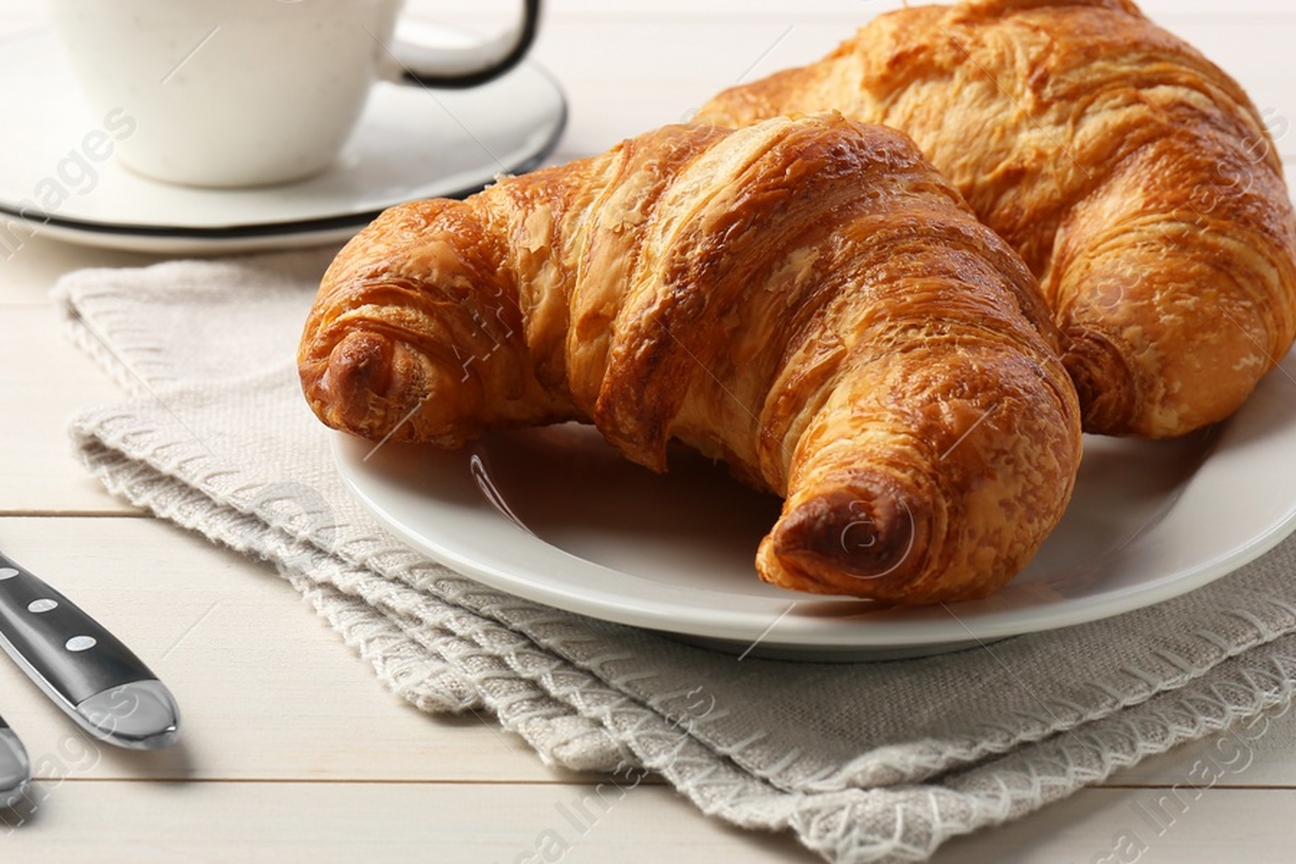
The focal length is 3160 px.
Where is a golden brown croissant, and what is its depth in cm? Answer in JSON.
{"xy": [735, 343], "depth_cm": 59.7}
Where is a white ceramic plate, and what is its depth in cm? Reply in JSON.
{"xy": [714, 523], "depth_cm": 60.6}
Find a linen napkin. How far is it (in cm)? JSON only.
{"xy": [818, 722], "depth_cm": 55.5}
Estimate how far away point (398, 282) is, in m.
0.612
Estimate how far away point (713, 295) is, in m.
0.595
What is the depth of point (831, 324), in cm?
59.1
